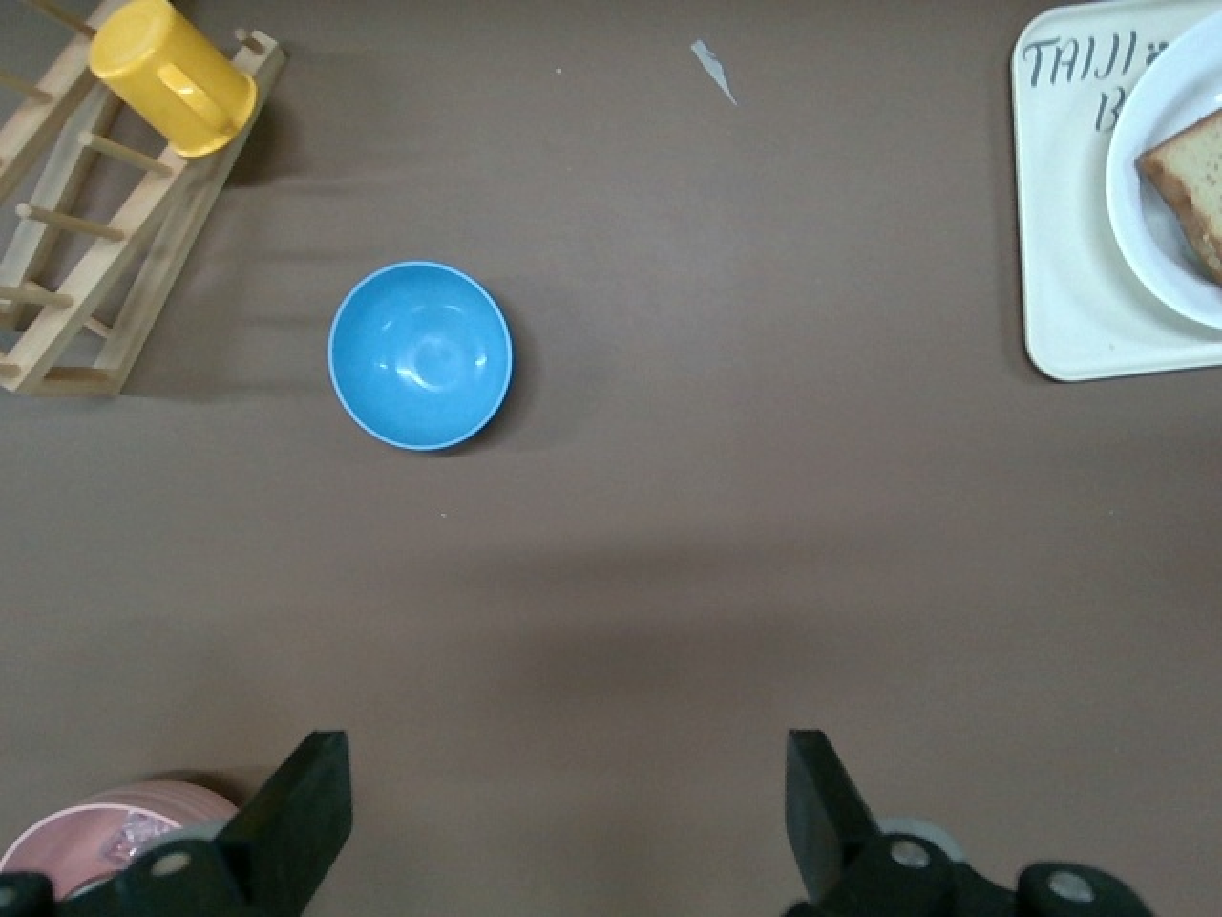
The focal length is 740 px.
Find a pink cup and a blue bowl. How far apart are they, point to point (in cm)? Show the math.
Pink cup: at (90, 839), depth ≈ 60.7 cm
Blue bowl: at (422, 348), depth ≈ 57.4 cm
Difference in the image plane ≈ 49.1 cm
Depth difference = 60.7 - 57.4 = 3.3 cm
Total distance = sqrt(difference in the image plane^2 + depth difference^2) = sqrt(49.1^2 + 3.3^2) = 49.2 cm
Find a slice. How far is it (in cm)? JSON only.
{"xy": [1180, 167], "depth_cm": 49.9}
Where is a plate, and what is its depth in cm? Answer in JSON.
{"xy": [1177, 90], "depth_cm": 51.9}
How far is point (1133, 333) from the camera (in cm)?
55.2
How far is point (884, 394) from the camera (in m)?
0.57
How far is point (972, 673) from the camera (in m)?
0.58
